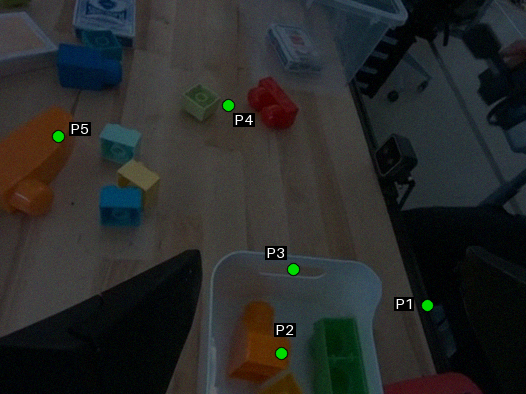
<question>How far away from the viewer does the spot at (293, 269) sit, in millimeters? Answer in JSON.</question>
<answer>{"result_mm": 299}</answer>
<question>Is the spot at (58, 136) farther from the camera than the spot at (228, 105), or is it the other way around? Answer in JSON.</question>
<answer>{"result": "spot at (228, 105)"}</answer>
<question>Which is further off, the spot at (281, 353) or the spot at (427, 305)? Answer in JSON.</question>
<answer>{"result": "spot at (427, 305)"}</answer>
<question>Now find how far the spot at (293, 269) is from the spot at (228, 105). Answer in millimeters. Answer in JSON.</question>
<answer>{"result_mm": 248}</answer>
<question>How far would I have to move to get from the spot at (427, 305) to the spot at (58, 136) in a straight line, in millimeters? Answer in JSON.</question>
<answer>{"result_mm": 402}</answer>
